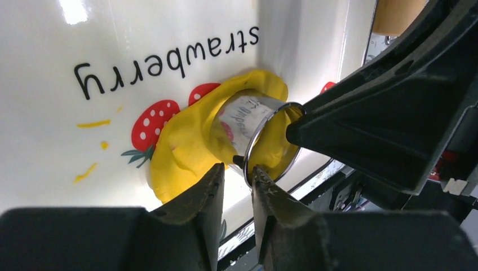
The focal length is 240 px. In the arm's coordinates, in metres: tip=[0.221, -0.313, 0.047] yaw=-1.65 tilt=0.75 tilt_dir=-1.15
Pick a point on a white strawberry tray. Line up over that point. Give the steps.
White strawberry tray: pixel (105, 58)
Going straight down, the gripper lands at: (233, 165)
Error right in the picture ≈ -0.050 m
Error up in the picture ≈ 0.067 m
Picture right, in the arm's axes = (cos(yaw), sin(yaw)) = (cos(-1.65), sin(-1.65)) = (-0.079, -0.997)
Picture up, in the arm's axes = (-sin(yaw), cos(yaw)) = (0.997, -0.079)
Move = error right · picture right + error up · picture up = -0.050 · (-0.079, -0.997) + 0.067 · (0.997, -0.079) = (0.071, 0.045) m
Target = tip + move = (0.221, -0.313) + (0.071, 0.045) = (0.292, -0.268) m
Length of the move = √(0.071² + 0.045²) = 0.084 m
Lined up already (within 0.02 m)? 0.084 ≥ 0.02, so no
